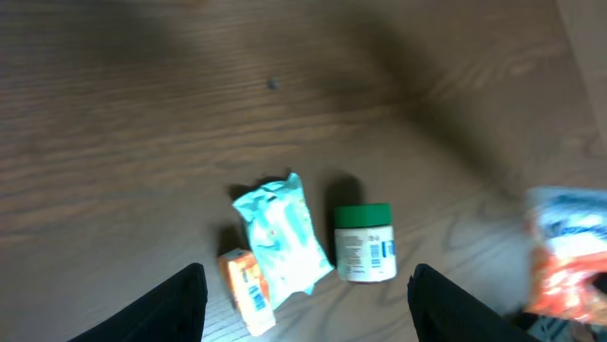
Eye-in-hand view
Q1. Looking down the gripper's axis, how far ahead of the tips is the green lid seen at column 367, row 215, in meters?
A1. The approach-axis offset between the TCP and the green lid seen at column 367, row 215 is 0.21 m.

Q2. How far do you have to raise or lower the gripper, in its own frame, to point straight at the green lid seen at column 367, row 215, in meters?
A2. For the arm to point straight at the green lid seen at column 367, row 215, its up/down shift in the end effector's frame is 0.12 m down.

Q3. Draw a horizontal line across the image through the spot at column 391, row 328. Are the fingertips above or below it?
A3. The fingertips appear above the spot at column 391, row 328 in the image.

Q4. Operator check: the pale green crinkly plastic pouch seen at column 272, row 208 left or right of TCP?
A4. Measured against the claw, the pale green crinkly plastic pouch seen at column 272, row 208 lies left.

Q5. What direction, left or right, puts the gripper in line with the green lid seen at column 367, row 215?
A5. Relative to the gripper, the green lid seen at column 367, row 215 is on the right.

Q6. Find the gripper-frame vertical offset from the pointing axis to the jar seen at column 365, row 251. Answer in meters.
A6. The TCP, moving up or down in the gripper's frame to center on the jar seen at column 365, row 251, needs to go 0.15 m down.

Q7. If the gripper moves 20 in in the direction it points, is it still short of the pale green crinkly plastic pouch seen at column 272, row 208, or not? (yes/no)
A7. no

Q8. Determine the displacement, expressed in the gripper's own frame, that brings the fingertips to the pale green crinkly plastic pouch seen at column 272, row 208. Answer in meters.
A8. Measured from the fingertips in the gripper frame, the pale green crinkly plastic pouch seen at column 272, row 208 lies 0.04 m left, 0.11 m down and 0.21 m forward.

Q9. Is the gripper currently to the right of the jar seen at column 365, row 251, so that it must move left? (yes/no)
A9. no

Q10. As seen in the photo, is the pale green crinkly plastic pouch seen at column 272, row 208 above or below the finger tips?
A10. The pale green crinkly plastic pouch seen at column 272, row 208 appears above the finger tips in the photo.

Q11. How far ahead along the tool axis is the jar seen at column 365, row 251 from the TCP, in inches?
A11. The gripper's remaining advance to be level with the jar seen at column 365, row 251 is 7 in.

